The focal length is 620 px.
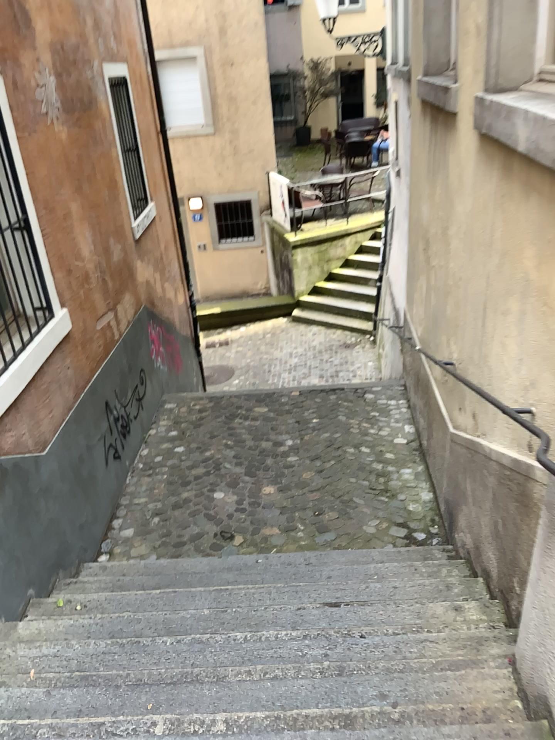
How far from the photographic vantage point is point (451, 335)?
3.69 metres

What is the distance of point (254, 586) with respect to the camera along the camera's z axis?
128 inches

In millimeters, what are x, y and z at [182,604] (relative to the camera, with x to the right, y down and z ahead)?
(-466, 1199, 3057)

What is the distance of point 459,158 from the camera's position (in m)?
3.16

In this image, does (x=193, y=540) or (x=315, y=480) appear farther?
(x=315, y=480)

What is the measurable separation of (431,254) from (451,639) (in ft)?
8.85

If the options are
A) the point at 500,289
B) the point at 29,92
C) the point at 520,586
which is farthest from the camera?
the point at 29,92

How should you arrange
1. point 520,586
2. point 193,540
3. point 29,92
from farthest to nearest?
point 193,540 > point 29,92 > point 520,586

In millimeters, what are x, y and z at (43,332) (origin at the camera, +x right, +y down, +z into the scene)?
(-1326, -168, 3516)

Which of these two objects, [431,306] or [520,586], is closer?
[520,586]

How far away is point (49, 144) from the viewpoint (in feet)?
13.1

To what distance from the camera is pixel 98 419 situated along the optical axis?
4336 millimetres

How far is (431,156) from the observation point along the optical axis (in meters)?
4.23

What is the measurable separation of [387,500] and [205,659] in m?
2.26

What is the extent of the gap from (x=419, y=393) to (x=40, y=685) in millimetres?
3474

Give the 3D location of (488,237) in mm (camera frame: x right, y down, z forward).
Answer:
(955, -562, 2777)

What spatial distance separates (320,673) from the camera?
2199 millimetres

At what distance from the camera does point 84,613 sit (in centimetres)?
295

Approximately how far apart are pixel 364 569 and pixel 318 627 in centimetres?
88

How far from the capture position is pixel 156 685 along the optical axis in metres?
2.23

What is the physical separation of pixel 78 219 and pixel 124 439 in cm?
175

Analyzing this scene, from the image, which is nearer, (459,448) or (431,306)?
(459,448)

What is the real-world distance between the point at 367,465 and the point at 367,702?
9.39 feet
